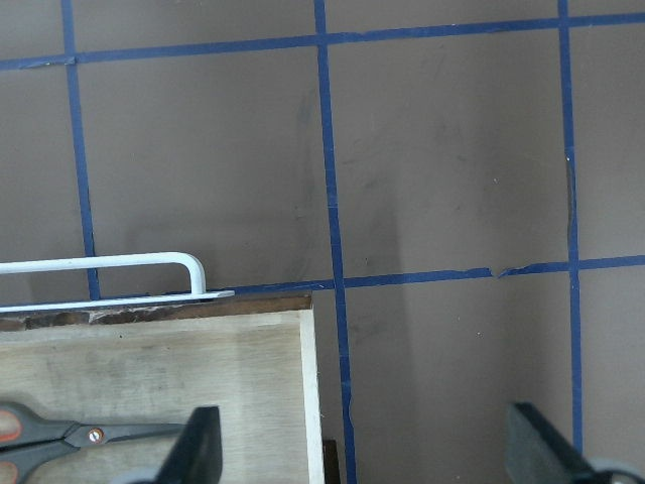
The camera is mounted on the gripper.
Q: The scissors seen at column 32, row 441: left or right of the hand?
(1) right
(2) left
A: (2)
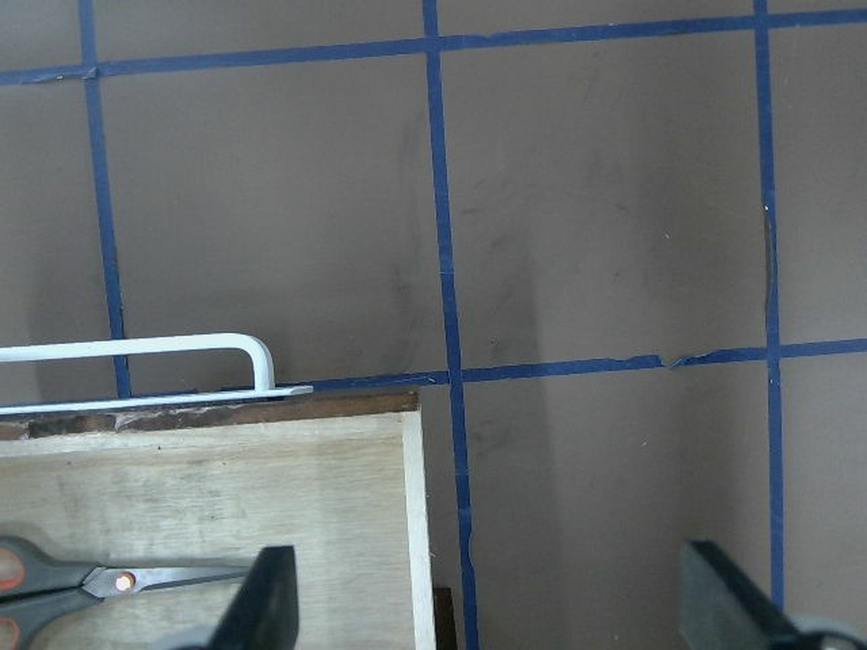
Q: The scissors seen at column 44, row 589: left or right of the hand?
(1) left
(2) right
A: (1)
